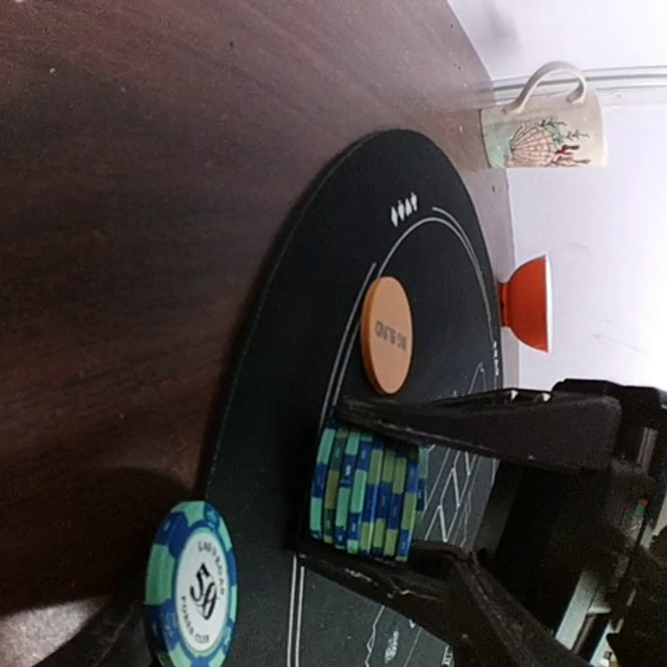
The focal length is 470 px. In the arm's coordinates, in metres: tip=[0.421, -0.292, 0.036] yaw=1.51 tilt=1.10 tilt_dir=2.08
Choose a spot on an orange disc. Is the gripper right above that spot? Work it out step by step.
Orange disc: at (385, 332)
Spot straight below the gripper: (241, 565)
Error right in the image ≈ 0.090 m
Error up in the image ≈ 0.064 m
Image right, in the arm's axes = (cos(yaw), sin(yaw)) = (cos(1.51), sin(1.51)) = (0.061, 0.998)
Image up, in the arm's axes = (-sin(yaw), cos(yaw)) = (-0.998, 0.061)
Move = error right · image right + error up · image up = 0.090 · (0.061, 0.998) + 0.064 · (-0.998, 0.061) = (-0.058, 0.094) m
New position = tip + move = (0.421, -0.292) + (-0.058, 0.094) = (0.363, -0.198) m
Length of the move = √((-0.058)² + 0.094²) = 0.110 m
Lined up (within 0.02 m)? 0.110 ≥ 0.02, so no
